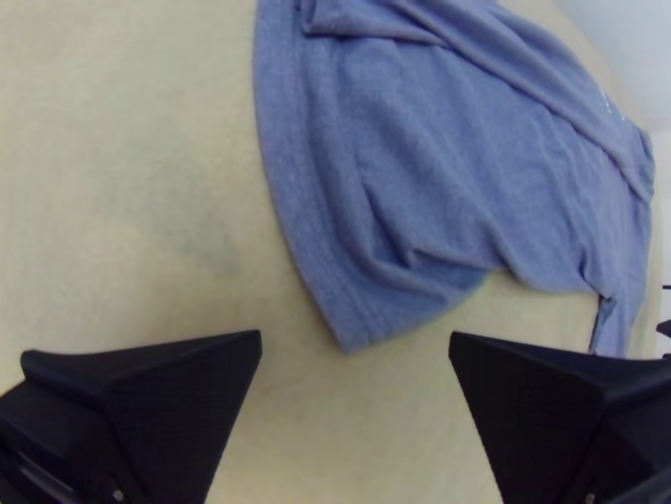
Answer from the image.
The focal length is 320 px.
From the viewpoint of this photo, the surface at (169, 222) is 12 cm away.
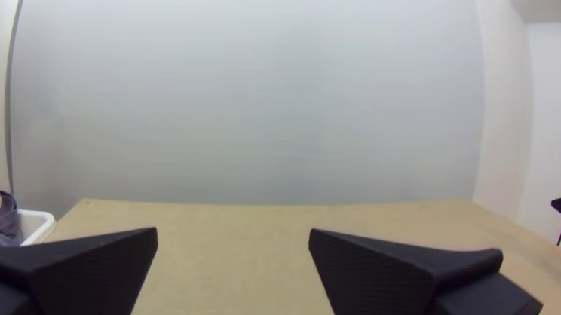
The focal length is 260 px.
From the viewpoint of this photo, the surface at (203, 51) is 58 cm away.
